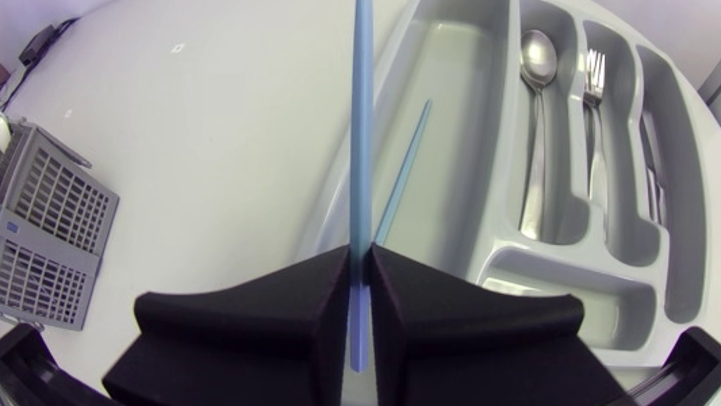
[request] Compute the depth of the spot at (296,163) in camera coordinates. In cm, please.
[reply] approximately 22.2 centimeters
[request] What's the camera's distance to the spot at (133,23)? In cm, please.
[reply] approximately 37.8 centimeters
[request] At what distance from the camera does the spoon at (537,85) appear? In cm, please.
[reply] approximately 22.3 centimeters
[request] Of the two, the spot at (202,100) and the fork at (591,94), which is closest to the camera?
[reply] the fork at (591,94)
[request] distance from camera to the spot at (361,245)? In cm, please.
[reply] approximately 10.2 centimeters
[request] Tell me the distance from the viewpoint to the spot at (606,26). In cm, please.
[reply] approximately 18.5 centimeters
